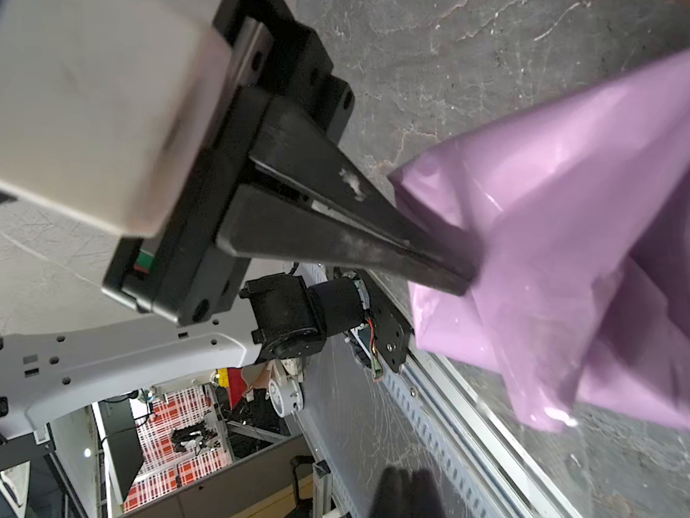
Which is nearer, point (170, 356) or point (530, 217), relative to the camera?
point (530, 217)

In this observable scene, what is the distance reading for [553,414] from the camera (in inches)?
3.73

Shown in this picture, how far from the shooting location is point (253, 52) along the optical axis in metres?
0.14

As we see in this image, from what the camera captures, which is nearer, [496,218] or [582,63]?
[496,218]

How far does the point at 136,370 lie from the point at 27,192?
345 mm

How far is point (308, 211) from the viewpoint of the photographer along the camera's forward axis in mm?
128

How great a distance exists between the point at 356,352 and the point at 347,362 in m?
0.05

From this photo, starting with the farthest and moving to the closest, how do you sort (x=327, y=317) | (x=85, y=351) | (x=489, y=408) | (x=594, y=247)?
(x=327, y=317) > (x=85, y=351) > (x=489, y=408) > (x=594, y=247)

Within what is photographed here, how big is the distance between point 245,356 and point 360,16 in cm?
33.7

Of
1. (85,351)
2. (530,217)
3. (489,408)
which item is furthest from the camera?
(85,351)

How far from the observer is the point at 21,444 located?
0.39m

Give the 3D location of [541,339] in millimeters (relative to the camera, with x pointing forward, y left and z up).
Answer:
(97, -50, -19)

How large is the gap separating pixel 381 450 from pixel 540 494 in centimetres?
29.3

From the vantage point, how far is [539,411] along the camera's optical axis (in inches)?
3.88

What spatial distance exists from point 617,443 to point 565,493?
0.07m

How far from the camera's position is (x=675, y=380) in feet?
0.25

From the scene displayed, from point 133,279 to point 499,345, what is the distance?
11.0cm

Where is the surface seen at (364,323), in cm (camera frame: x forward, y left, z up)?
(50.3, -2.7, -7.3)

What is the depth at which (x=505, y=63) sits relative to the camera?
0.26 meters

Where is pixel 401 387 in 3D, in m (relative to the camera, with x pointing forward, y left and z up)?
(0.486, -0.069, -0.143)

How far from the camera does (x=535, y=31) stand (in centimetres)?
23.5

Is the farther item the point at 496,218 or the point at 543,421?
the point at 496,218

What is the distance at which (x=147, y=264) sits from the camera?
133 millimetres
